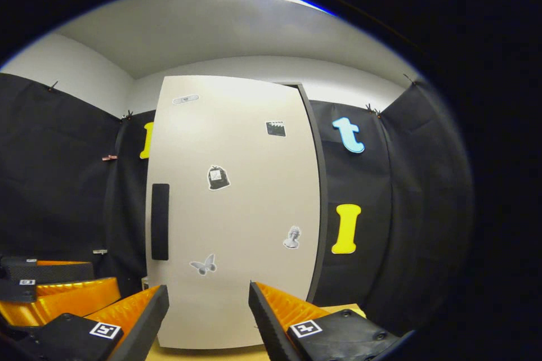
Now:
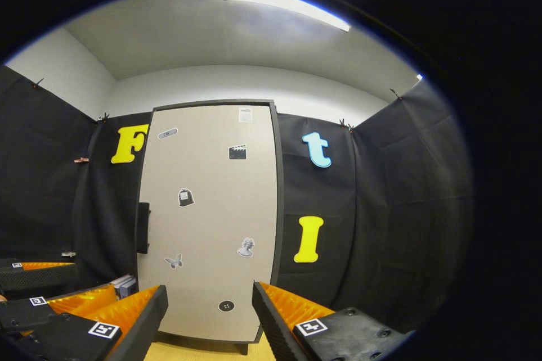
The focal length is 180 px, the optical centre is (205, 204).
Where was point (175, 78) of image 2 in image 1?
[195, 72]
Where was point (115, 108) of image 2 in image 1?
[138, 105]
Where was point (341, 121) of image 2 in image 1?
[367, 106]
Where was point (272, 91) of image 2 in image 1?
[294, 78]
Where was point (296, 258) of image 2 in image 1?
[334, 250]
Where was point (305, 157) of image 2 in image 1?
[338, 143]
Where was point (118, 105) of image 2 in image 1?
[141, 103]
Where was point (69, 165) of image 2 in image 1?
[97, 163]
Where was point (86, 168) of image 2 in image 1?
[115, 166]
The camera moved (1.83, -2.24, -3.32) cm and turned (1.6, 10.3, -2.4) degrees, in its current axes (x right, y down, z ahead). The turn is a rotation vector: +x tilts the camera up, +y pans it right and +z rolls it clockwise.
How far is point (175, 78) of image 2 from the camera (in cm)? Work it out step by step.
Match in image 1: (195, 72)
Lens distortion: too large to triangulate
Depth by eye ≈ 120.7 cm
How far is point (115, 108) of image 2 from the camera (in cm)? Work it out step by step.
Match in image 1: (138, 105)
Lens distortion: too large to triangulate
Depth by eye ≈ 119.2 cm
